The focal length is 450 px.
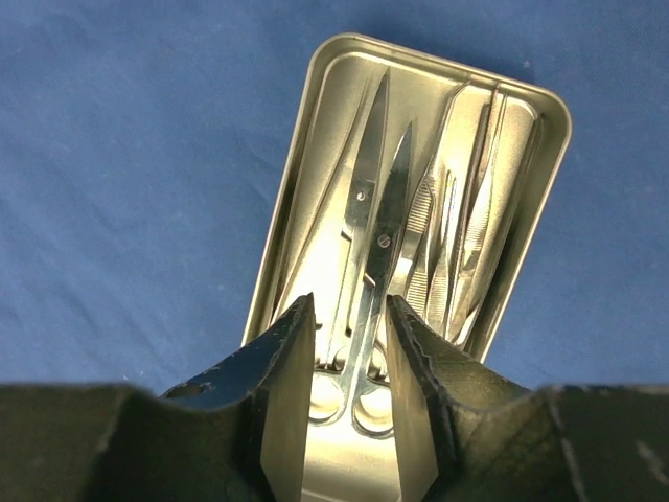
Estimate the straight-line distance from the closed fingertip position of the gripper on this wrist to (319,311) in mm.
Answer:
47

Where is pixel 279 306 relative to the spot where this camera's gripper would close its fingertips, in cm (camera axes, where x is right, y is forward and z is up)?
(-2.8, 4.5, -0.7)

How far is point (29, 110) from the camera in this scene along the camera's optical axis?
7.36 inches

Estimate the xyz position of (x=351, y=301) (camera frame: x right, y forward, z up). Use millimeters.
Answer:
(7, 190, -21)

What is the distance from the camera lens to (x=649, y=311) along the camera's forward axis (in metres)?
0.175

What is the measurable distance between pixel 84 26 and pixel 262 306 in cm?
12.9

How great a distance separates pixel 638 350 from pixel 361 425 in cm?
12.2

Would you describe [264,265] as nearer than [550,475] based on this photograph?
No

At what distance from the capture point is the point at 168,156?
0.605ft

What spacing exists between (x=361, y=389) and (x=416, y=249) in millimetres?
69

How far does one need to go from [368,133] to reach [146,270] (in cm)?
11.1

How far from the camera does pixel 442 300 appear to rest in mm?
180

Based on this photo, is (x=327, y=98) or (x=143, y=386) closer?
(x=327, y=98)

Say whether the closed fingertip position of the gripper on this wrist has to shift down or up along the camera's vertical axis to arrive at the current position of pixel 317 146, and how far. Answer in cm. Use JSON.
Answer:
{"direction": "up", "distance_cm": 5.8}

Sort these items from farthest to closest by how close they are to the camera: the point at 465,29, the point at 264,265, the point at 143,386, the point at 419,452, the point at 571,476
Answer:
the point at 143,386, the point at 264,265, the point at 465,29, the point at 419,452, the point at 571,476

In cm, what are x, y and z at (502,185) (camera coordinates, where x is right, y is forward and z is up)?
(6.4, 16.9, 2.5)

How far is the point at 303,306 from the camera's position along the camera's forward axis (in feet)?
0.426

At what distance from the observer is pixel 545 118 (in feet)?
0.522

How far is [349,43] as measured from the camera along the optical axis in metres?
0.155

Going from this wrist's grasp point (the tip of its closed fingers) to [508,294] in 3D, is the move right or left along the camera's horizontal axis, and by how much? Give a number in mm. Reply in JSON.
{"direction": "right", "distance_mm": 63}

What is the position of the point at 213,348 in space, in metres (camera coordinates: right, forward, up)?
(-0.054, 0.205, -0.044)

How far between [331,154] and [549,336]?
0.116 metres

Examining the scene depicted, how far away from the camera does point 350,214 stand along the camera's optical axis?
0.181 meters

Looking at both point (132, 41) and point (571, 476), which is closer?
point (571, 476)

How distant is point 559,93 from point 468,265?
71mm

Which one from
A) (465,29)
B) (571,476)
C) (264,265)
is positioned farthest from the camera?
(264,265)

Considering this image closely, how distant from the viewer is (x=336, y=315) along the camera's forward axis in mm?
193
